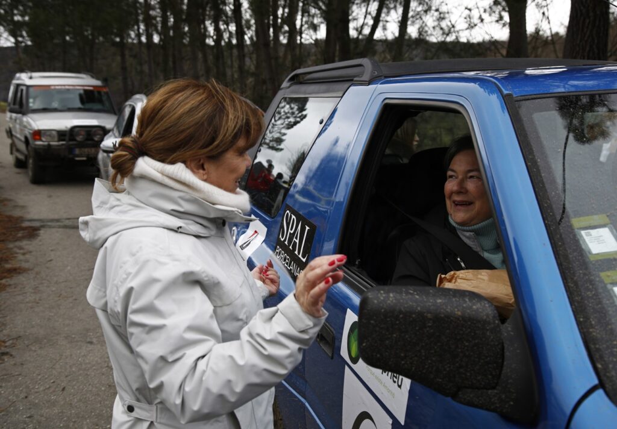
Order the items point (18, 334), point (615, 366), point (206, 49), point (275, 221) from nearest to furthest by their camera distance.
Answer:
point (615, 366)
point (275, 221)
point (18, 334)
point (206, 49)

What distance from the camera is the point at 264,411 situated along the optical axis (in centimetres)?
186

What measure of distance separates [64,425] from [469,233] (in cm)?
280

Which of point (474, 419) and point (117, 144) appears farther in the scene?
point (117, 144)

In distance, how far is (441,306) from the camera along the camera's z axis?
120 centimetres

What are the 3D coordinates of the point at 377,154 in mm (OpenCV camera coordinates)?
(261, -227, 2270)

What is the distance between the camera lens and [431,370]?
3.99 ft

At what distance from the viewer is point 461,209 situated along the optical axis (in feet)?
7.85

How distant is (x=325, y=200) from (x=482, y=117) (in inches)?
33.1

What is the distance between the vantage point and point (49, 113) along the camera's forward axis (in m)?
12.7

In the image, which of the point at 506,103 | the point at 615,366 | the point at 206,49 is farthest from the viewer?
the point at 206,49

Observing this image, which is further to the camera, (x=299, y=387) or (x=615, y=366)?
(x=299, y=387)

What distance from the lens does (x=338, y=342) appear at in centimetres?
200

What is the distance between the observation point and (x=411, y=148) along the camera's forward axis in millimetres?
3494

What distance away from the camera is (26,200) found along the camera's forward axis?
11.1m

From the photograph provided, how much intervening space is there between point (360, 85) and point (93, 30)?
25077 millimetres

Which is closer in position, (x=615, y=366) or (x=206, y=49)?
(x=615, y=366)

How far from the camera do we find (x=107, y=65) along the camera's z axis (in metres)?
40.1

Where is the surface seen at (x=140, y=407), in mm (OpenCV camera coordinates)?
(-458, 523, 1628)

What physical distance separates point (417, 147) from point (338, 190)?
1.35 metres

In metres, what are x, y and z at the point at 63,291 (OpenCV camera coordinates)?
(-2.51, 0.79, 6.13)

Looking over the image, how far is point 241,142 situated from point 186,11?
17.5 metres

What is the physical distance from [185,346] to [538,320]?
0.77 meters
